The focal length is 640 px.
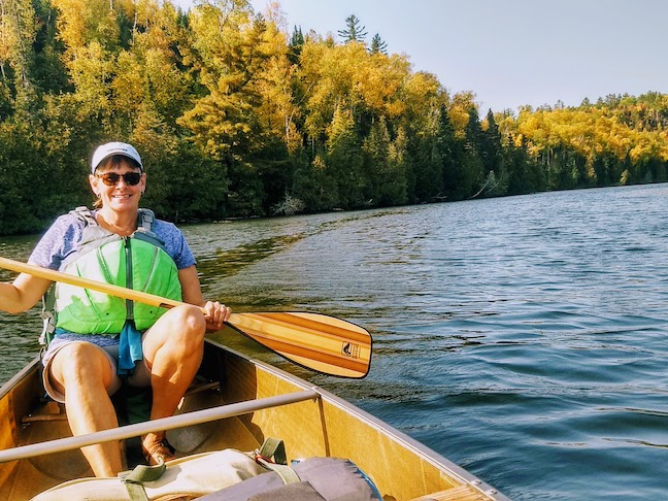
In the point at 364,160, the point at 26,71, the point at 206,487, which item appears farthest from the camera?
the point at 364,160

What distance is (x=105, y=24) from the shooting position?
40.0 m

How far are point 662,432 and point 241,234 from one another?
1785 centimetres

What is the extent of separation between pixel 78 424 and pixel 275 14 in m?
39.7

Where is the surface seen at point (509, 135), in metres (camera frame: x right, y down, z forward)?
(17.63, -11.57, 65.30)

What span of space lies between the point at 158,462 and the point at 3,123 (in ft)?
95.9

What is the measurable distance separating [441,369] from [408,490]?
112 inches

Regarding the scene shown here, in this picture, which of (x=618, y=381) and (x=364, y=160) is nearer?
(x=618, y=381)

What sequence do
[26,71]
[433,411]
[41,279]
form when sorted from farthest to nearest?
[26,71]
[433,411]
[41,279]

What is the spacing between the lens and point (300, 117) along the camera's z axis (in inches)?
1693

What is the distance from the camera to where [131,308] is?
9.61 feet

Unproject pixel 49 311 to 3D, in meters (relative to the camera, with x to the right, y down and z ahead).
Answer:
(-1.39, 0.30, 3.04)

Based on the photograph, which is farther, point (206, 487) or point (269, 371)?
point (269, 371)

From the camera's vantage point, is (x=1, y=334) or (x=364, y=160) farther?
(x=364, y=160)

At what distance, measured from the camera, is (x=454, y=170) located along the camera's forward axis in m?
50.9

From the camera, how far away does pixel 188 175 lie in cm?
3188

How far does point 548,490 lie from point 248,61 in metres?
35.2

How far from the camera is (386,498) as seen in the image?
213cm

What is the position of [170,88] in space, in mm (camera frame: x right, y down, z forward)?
(-9547, -9483, 36766)

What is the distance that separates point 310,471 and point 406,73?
172 ft

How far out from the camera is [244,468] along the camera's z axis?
1.86m

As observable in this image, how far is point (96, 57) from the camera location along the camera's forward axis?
33210mm

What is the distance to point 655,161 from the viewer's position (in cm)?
8191
